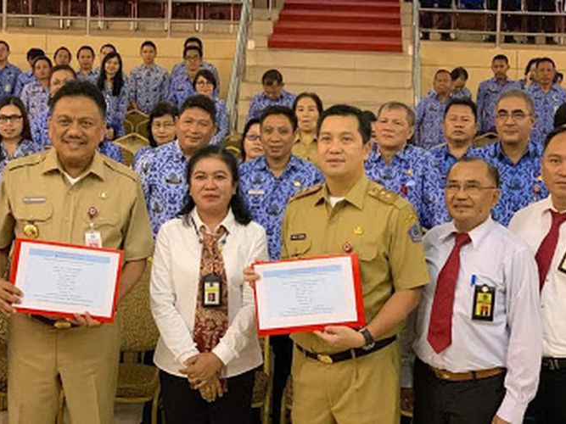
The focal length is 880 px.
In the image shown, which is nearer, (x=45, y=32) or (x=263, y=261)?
(x=263, y=261)

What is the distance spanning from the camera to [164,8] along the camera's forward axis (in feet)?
42.8

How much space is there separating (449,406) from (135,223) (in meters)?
1.31

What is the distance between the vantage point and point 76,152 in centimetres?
310

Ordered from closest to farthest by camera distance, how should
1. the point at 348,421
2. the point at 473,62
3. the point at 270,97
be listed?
the point at 348,421 < the point at 270,97 < the point at 473,62

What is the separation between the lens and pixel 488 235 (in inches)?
124

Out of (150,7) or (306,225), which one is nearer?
(306,225)

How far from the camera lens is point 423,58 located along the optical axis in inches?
473

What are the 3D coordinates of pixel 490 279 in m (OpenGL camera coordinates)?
(0.73, -0.24, -3.07)

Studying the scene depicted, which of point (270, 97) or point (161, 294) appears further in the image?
point (270, 97)

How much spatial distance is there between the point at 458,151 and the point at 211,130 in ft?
4.66

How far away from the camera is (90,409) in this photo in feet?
10.3

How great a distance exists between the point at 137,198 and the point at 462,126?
2.34 metres

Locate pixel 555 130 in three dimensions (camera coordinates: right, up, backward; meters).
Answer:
(1.08, 0.32, -3.46)

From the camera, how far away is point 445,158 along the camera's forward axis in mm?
5098

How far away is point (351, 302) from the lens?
115 inches

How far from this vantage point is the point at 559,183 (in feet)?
10.7

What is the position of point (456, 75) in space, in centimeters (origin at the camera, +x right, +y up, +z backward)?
(202, 160, -1021)

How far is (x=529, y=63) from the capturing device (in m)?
11.1

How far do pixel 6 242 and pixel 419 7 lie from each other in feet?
33.8

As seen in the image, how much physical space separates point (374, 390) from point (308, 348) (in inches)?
10.7

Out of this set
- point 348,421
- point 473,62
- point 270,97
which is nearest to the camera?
point 348,421

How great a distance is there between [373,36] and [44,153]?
9532mm
